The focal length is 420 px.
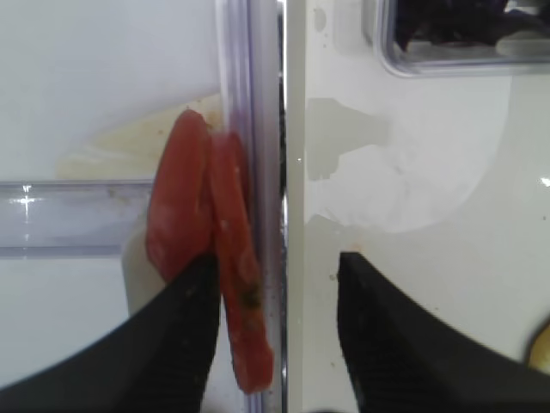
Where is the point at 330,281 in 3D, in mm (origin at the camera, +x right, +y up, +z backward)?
(25, -44, -193)

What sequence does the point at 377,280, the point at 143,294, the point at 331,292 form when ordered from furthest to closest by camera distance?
the point at 331,292
the point at 143,294
the point at 377,280

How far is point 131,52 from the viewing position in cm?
16.1

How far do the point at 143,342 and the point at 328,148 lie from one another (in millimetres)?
117

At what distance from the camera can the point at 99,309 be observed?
0.20 metres

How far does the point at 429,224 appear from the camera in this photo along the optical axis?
0.602 ft

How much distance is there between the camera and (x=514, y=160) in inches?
6.85

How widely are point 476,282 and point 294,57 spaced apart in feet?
0.42

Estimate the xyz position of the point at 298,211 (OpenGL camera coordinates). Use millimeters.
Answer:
(10, -11, -181)

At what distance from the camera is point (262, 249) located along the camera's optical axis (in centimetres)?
18.8

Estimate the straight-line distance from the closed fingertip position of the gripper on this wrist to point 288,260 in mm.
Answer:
68

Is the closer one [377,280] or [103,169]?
[377,280]

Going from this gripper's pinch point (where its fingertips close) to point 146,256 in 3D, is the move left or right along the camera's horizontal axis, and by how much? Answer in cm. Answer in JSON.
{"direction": "left", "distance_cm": 3.8}

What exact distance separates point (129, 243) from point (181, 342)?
51 mm

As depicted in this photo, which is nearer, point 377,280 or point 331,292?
point 377,280

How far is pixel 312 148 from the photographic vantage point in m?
0.17

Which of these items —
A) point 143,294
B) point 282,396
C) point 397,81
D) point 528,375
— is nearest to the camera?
point 528,375

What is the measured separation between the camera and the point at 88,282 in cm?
19.4

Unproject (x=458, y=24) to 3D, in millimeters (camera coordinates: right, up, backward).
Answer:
(60, 53, -140)

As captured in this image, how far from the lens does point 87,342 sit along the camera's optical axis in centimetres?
20.5

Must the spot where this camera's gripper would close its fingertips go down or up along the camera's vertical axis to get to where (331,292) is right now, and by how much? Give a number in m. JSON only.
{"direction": "down", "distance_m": 0.021}

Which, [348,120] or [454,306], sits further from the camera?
[454,306]

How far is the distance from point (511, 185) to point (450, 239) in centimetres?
3.3

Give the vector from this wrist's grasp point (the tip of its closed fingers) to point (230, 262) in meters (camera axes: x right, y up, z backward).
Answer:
(-0.015, 0.005, -0.004)

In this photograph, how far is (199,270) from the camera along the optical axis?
0.340 feet

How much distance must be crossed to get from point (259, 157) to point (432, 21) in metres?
0.08

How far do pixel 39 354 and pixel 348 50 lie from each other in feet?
0.66
